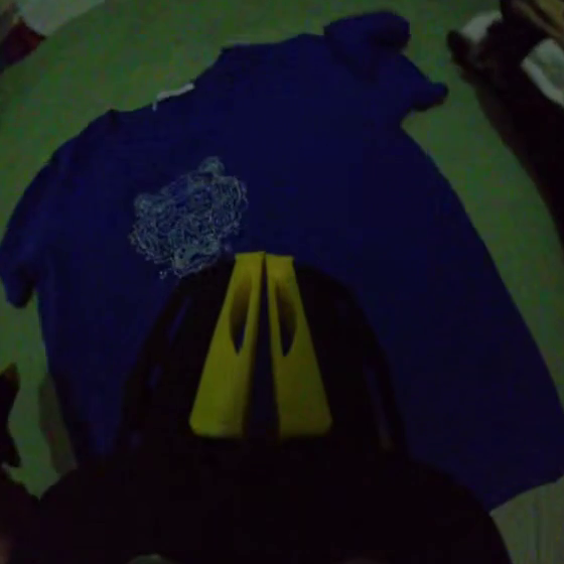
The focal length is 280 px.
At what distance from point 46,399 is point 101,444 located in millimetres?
99

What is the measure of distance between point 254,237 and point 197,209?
66mm

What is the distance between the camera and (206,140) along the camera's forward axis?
280 mm

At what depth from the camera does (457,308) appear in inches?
8.04

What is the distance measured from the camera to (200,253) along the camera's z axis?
0.250 metres

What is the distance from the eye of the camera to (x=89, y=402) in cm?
23.4

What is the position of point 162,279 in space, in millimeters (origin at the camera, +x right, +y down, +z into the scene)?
(-111, -2, 251)

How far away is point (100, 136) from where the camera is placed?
1.041ft

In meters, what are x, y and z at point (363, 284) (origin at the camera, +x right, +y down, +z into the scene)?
(0.065, 0.002, 0.222)

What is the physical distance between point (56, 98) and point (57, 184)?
0.333m

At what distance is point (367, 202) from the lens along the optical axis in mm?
237

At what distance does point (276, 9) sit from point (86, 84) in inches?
15.58

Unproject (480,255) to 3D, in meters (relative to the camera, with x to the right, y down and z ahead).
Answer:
(0.172, -0.021, 0.211)

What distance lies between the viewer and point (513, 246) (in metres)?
0.209

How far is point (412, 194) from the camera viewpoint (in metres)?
0.232

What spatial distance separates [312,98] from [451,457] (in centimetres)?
36.6

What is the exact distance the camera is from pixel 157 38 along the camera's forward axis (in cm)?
38.9

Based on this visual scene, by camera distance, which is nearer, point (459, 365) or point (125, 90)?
point (459, 365)

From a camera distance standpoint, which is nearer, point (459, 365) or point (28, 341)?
point (459, 365)

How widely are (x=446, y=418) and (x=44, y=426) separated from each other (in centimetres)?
41.2

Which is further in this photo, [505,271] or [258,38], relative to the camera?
[258,38]
